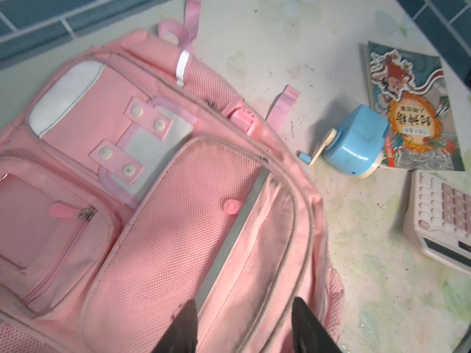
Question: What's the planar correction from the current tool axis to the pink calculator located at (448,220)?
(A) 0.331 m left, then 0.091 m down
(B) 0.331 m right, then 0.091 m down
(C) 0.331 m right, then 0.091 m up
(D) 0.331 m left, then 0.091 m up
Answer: (B)

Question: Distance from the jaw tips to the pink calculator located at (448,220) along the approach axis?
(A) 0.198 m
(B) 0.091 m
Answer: (A)

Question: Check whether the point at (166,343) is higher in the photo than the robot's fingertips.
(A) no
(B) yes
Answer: (A)

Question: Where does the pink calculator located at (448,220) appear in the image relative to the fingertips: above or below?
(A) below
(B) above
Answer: (B)

